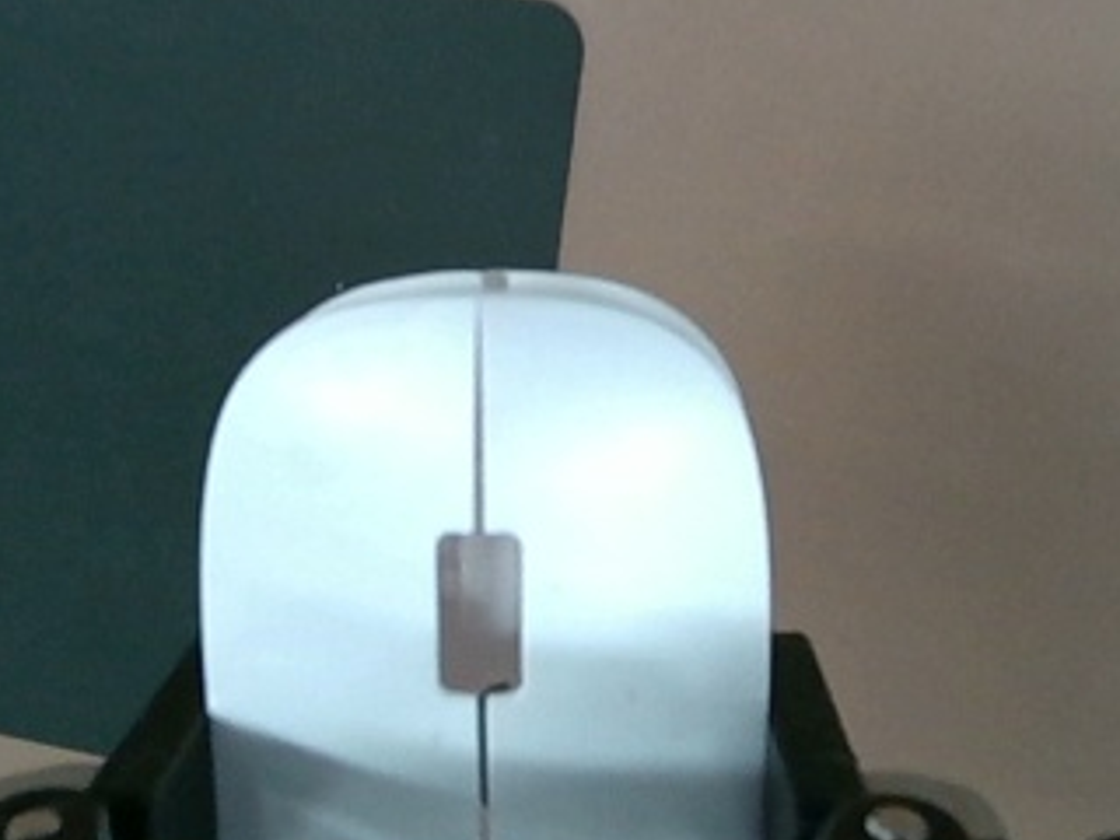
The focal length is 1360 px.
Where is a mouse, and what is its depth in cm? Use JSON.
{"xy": [484, 512], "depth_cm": 12.9}
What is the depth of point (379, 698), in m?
0.130
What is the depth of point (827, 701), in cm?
14.1
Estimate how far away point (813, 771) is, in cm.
12.7
